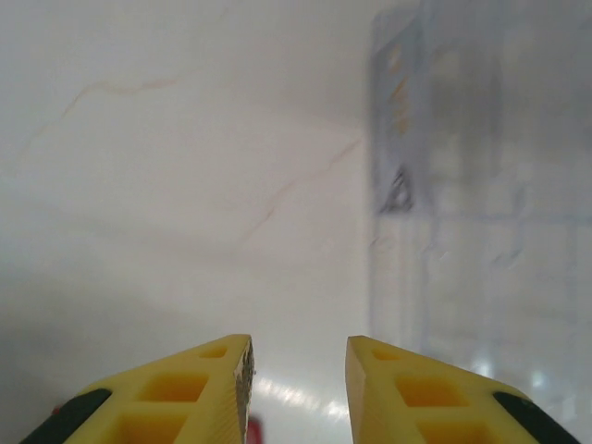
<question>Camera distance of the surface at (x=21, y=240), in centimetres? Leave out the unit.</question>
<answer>26.8</answer>
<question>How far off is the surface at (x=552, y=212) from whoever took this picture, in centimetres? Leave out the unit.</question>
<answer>19.0</answer>
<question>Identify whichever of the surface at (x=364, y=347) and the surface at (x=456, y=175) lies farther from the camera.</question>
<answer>surface at (x=456, y=175)</answer>
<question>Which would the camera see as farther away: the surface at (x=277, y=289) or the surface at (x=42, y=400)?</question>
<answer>surface at (x=42, y=400)</answer>
